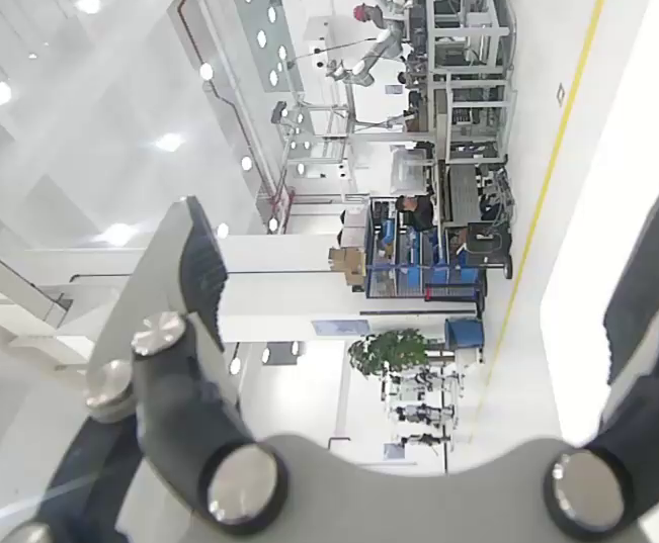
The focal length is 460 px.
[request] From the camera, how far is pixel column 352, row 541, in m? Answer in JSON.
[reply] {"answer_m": 0.07}
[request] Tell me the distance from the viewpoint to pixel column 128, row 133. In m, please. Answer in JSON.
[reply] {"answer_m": 5.86}
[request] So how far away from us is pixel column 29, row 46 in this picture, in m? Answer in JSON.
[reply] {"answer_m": 3.73}
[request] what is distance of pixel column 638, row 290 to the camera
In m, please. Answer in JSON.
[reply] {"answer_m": 0.10}
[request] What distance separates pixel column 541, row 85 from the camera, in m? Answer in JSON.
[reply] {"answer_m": 2.84}
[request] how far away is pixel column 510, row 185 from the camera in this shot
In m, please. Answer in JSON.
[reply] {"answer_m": 4.01}
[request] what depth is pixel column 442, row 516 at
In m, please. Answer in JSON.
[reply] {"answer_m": 0.07}
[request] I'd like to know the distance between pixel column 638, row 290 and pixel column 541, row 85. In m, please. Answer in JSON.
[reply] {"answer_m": 3.37}
